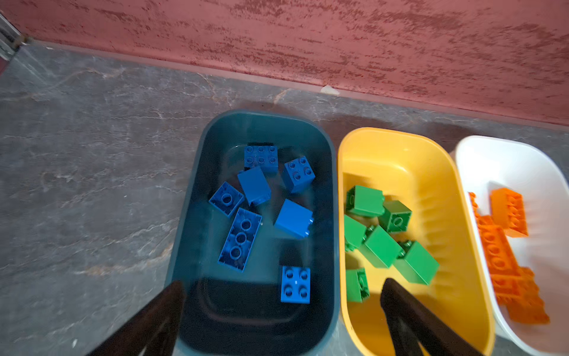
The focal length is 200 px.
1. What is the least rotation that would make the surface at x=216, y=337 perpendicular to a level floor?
4 degrees.
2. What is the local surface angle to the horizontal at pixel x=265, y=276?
1 degree.
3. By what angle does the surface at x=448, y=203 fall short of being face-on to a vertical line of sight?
85 degrees.
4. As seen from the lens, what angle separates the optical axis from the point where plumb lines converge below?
22 degrees.
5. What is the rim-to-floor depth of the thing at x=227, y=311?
0.064 metres.
